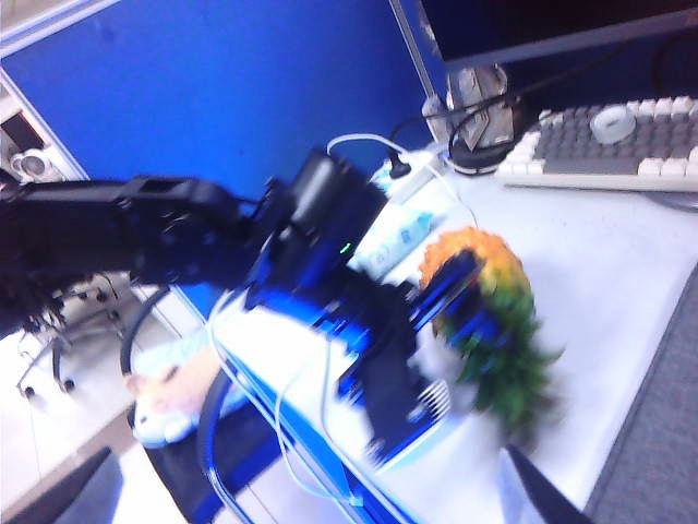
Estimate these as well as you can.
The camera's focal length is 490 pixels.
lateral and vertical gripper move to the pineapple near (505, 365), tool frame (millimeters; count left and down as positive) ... (-121, 190)
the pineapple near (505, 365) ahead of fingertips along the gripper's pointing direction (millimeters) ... 227
